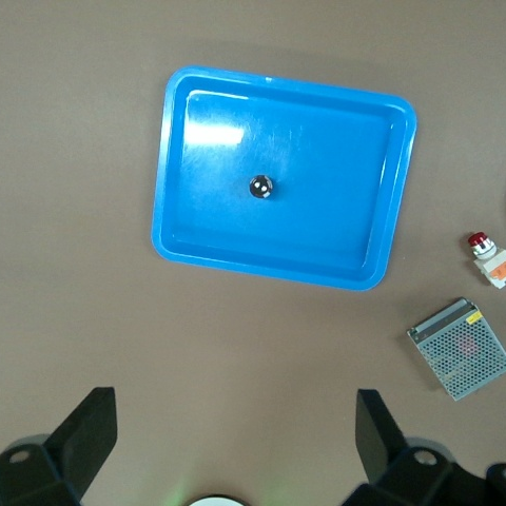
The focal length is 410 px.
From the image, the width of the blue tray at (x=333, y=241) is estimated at 33.5cm.
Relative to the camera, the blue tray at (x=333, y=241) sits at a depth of 59.4cm.
